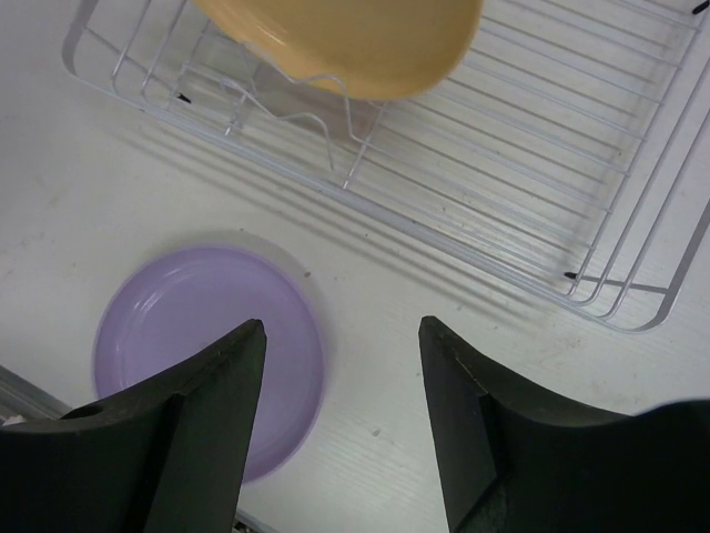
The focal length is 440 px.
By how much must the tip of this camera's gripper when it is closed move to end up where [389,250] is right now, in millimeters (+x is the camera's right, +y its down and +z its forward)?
(32, -35, 213)

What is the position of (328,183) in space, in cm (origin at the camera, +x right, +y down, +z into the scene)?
(-2.4, -7.2, 36.8)

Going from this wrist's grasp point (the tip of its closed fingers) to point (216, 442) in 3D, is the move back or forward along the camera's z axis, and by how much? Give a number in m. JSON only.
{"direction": "back", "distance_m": 0.052}

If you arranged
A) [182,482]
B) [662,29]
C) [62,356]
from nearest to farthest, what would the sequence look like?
1. [182,482]
2. [662,29]
3. [62,356]

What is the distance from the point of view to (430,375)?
126mm

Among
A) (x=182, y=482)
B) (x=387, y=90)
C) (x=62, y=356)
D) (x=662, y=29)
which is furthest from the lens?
(x=62, y=356)

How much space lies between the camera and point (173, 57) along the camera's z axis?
38.9 cm

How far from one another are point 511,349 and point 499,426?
0.990ft

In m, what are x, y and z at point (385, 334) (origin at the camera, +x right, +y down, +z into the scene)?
(0.023, 0.053, 0.360)

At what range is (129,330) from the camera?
0.378 m

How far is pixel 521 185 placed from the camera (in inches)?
13.85

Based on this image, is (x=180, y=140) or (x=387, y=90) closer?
(x=387, y=90)

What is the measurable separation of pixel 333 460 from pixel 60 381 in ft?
0.845

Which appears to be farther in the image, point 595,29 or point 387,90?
point 595,29

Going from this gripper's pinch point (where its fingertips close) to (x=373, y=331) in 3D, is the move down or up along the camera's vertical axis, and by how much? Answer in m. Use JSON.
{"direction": "down", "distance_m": 0.032}

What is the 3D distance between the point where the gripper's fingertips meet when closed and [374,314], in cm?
21.4

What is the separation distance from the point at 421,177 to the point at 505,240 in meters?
0.085

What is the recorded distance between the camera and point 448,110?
360 mm

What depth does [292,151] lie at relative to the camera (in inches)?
14.72

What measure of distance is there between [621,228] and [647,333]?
8.4 centimetres

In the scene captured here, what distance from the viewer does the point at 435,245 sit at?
35.7 cm

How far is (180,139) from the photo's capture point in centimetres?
38.6

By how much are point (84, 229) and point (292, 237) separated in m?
0.194

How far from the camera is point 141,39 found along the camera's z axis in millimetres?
393

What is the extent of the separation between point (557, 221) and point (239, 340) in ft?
0.995

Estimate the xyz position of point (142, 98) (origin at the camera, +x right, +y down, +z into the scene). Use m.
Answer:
(-0.193, -0.154, 0.391)

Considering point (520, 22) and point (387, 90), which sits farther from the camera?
point (520, 22)
